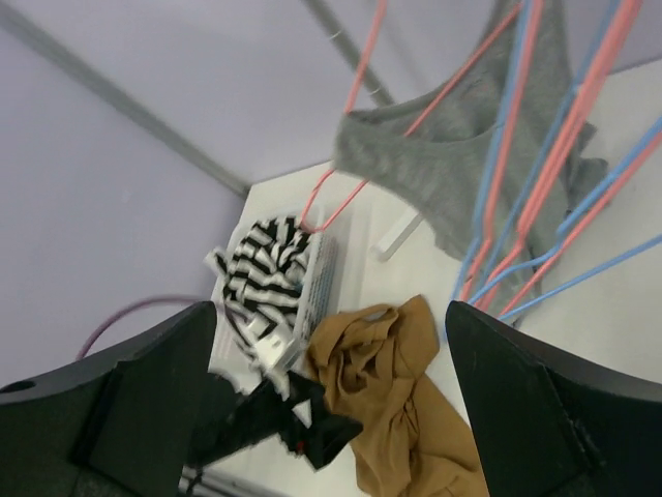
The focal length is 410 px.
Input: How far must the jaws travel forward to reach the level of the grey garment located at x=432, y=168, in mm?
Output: Something like 251 mm.
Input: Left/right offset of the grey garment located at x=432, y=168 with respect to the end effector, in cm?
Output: 10.3 cm to the right, roughly.
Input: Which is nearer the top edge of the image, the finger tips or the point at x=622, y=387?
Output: The finger tips are nearer the top of the image than the point at x=622, y=387.
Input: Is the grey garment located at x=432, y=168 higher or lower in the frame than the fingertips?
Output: The grey garment located at x=432, y=168 is higher in the frame.
